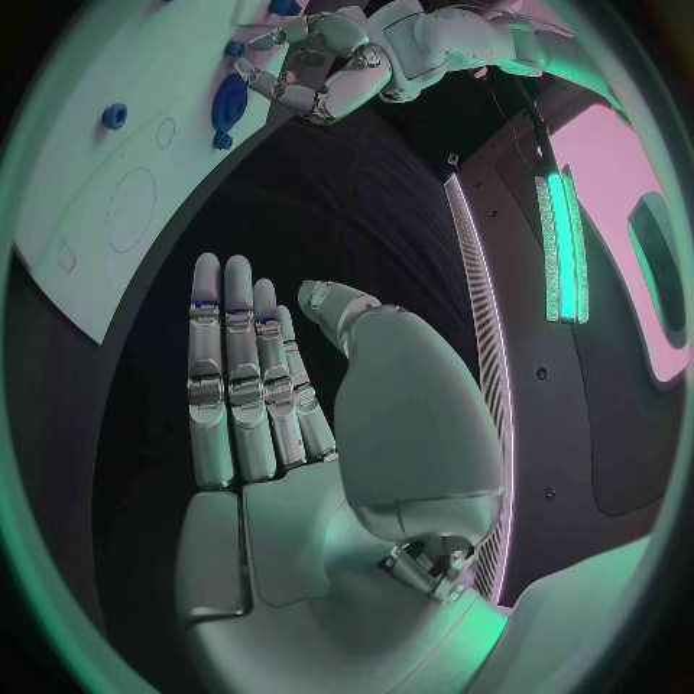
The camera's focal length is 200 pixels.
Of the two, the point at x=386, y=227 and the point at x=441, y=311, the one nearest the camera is the point at x=386, y=227.
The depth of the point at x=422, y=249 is 1.3 meters.
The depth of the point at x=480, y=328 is 1.6 meters.
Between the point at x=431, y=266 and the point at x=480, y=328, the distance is 0.8 meters.
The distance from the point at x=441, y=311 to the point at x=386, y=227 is 0.6 meters.
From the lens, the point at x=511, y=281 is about 1.4 meters away.
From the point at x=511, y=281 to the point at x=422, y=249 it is 1.0 meters.
